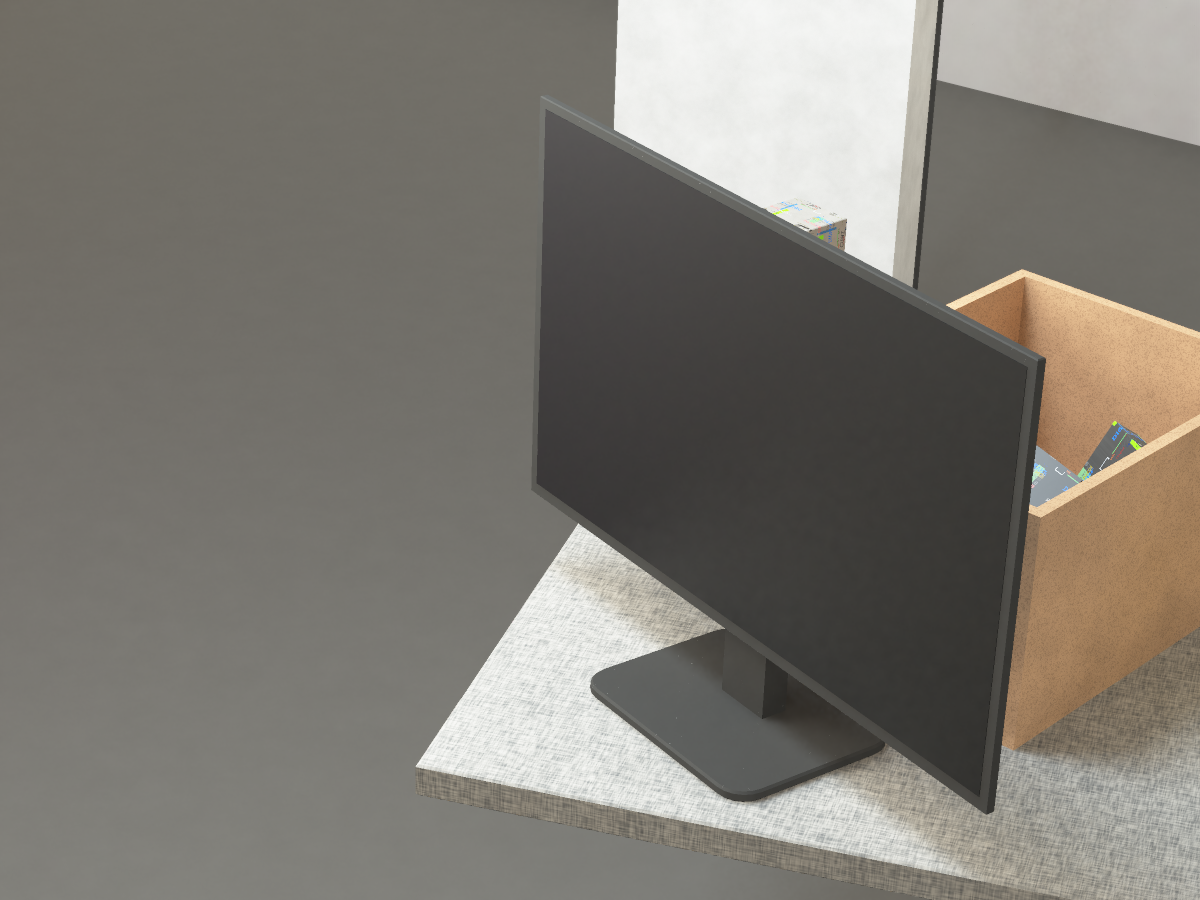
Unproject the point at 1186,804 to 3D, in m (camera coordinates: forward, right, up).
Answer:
(2.256, 0.473, -0.286)

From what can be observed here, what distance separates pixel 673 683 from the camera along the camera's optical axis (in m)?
2.377

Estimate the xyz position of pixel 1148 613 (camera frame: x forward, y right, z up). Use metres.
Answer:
(2.422, 0.475, -0.142)

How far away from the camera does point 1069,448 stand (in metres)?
2.676

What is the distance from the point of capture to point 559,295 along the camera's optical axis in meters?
2.412

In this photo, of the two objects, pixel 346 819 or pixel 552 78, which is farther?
pixel 552 78

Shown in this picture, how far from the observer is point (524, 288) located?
5.004m

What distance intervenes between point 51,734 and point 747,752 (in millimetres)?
1628

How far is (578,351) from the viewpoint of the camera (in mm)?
2409

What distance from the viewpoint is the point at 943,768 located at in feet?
6.970

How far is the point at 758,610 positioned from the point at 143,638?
1.794 meters

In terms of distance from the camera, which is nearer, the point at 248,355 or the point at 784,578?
the point at 784,578

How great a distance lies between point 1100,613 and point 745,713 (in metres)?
0.311

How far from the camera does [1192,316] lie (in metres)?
4.987

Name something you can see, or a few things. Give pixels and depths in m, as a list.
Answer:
- monitor (779, 473): 2.207 m

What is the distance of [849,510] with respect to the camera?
2143mm

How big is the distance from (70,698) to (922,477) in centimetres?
196.6

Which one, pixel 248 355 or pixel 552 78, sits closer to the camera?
pixel 248 355
